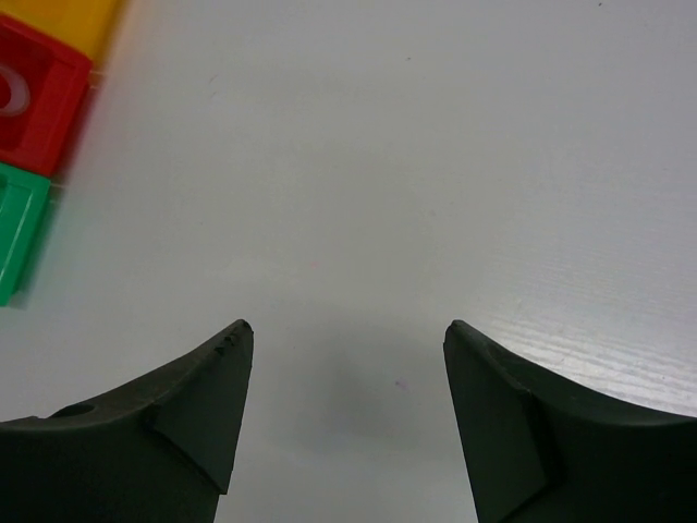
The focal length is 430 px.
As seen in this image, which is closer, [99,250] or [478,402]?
[478,402]

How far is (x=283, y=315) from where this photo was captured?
1.047ft

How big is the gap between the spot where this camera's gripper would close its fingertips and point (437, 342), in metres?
0.153

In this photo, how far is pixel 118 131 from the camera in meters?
0.399

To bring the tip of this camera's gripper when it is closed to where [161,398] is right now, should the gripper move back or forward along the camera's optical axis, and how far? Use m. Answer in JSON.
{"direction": "back", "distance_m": 0.068}

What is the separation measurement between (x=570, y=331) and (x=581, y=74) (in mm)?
184

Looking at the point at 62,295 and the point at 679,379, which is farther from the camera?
the point at 62,295

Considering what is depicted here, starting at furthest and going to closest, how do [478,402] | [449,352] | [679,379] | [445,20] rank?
[445,20], [679,379], [449,352], [478,402]

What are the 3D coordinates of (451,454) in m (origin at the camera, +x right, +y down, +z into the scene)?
(0.063, 0.121, 0.271)

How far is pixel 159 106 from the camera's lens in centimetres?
39.3

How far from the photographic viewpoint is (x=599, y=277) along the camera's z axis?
10.61 inches

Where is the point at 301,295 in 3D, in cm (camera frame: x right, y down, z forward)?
(-3.9, 2.2, 31.9)

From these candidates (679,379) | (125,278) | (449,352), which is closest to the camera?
(449,352)

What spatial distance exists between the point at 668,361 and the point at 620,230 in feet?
0.278

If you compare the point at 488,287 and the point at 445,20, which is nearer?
the point at 488,287

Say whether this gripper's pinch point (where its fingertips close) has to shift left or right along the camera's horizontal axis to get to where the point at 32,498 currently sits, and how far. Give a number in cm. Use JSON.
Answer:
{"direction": "left", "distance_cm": 3.7}

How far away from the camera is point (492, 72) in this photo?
31.6 cm

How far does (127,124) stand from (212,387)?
0.382 metres

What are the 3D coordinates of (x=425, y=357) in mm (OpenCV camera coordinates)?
(49, 62, 287)

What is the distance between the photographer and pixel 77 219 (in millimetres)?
388

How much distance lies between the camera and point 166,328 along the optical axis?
1.120 ft

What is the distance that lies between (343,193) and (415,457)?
194 millimetres

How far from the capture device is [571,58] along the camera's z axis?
303mm

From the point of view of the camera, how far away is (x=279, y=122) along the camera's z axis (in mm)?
356

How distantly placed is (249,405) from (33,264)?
0.846 ft

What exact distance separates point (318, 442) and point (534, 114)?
0.914ft

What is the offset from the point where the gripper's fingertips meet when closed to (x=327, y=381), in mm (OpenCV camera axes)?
(-16, 59, 152)
